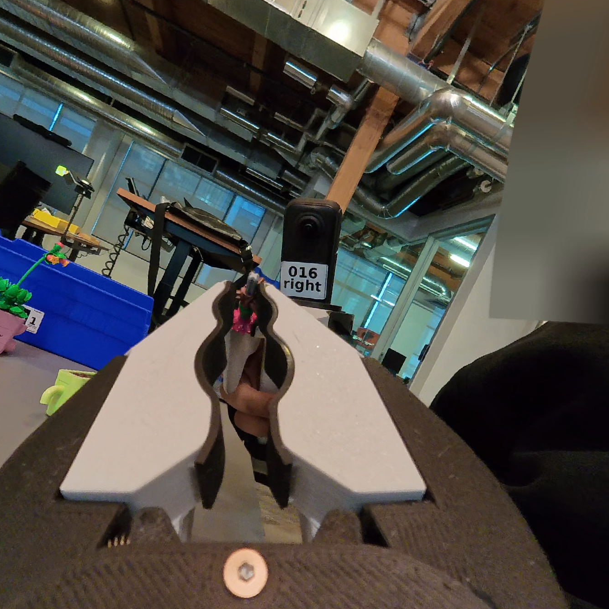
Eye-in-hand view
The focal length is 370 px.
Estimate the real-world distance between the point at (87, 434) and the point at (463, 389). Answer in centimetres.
approx. 32.6 cm
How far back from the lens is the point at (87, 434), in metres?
approx. 0.067 m
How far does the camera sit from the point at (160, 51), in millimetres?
approx. 4551 mm
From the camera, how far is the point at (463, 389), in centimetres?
approx. 33.6 cm
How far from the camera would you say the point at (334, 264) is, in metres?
approx. 0.305 m
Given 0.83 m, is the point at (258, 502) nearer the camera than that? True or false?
true
